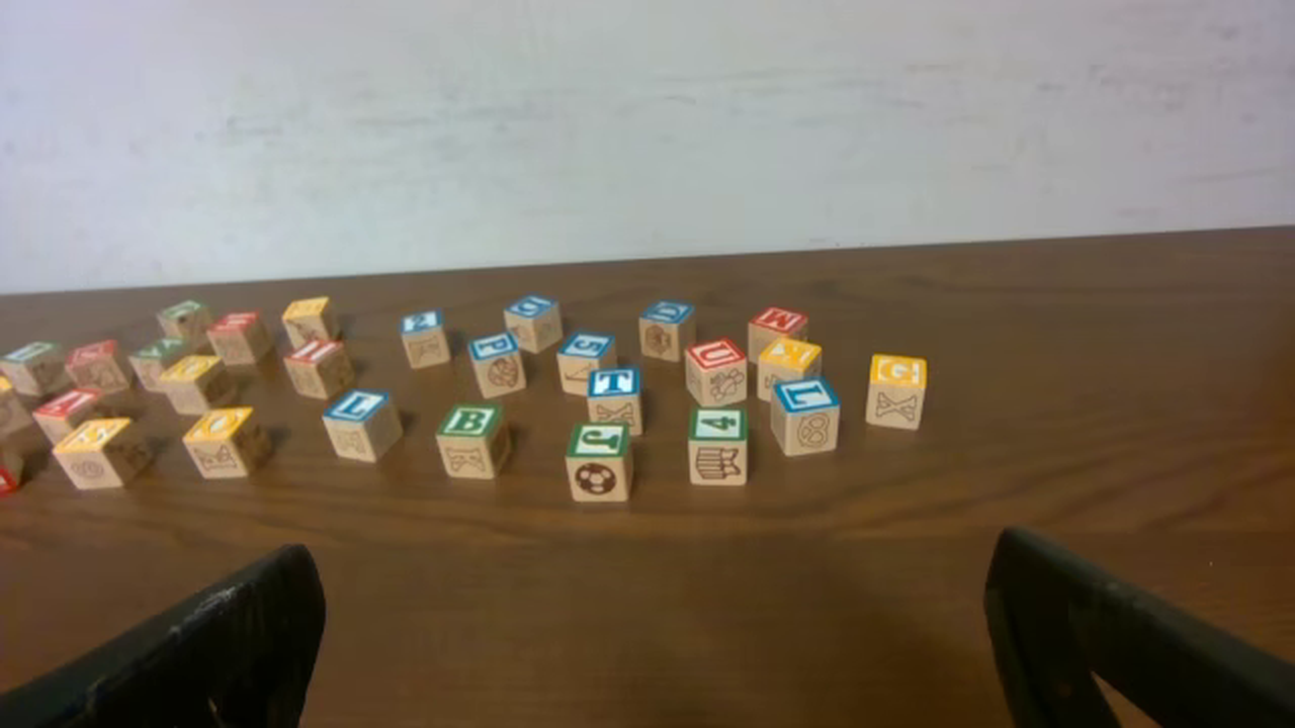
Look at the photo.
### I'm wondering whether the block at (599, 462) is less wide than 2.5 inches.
yep

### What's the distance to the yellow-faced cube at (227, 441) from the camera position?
Along the camera's viewing axis, the yellow-faced cube at (227, 441) is 37.4 centimeters out.

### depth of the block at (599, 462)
The range from the camera to the block at (599, 462) is 33.5 centimeters.

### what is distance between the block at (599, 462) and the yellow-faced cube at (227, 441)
The distance of the block at (599, 462) from the yellow-faced cube at (227, 441) is about 22.0 centimeters.

